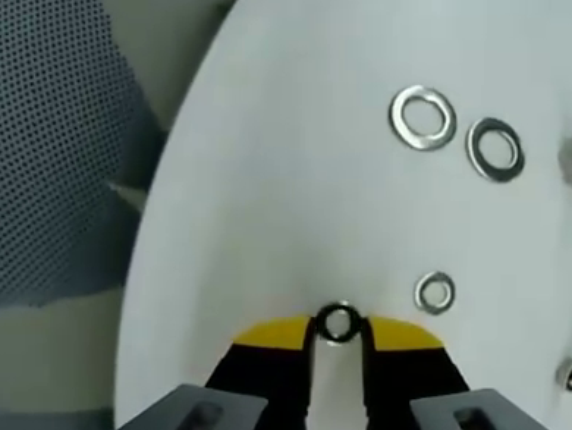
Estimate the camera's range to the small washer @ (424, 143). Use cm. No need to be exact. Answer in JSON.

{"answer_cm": 14}

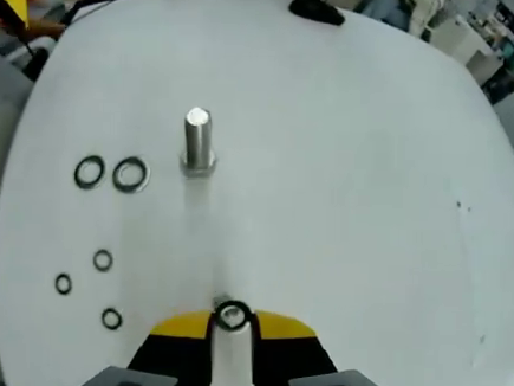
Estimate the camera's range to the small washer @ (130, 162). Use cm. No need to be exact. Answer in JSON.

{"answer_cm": 21}

